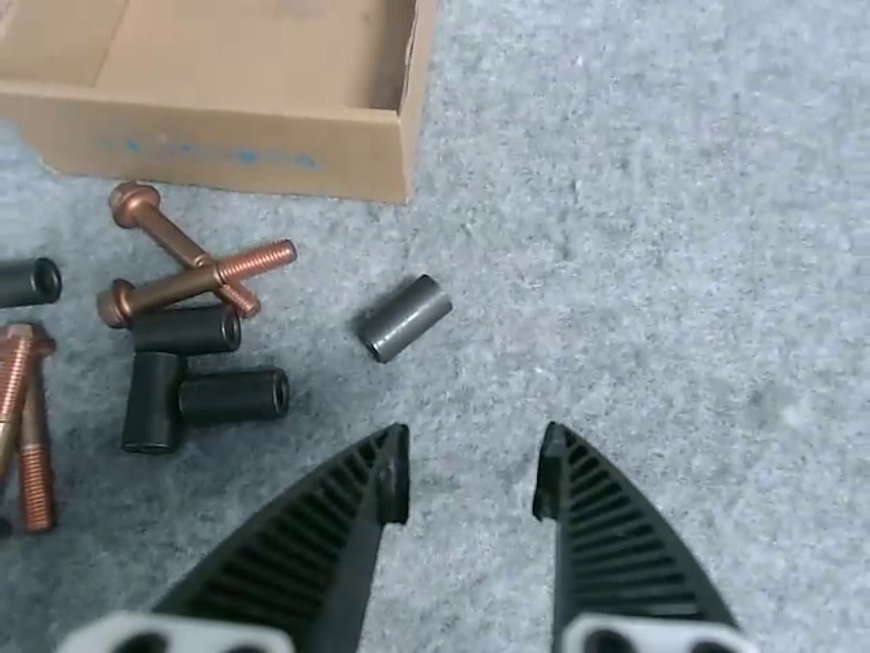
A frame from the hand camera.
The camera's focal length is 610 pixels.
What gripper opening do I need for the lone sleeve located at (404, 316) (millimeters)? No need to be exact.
From the image, the width of the lone sleeve located at (404, 316) is estimated at 17 mm.
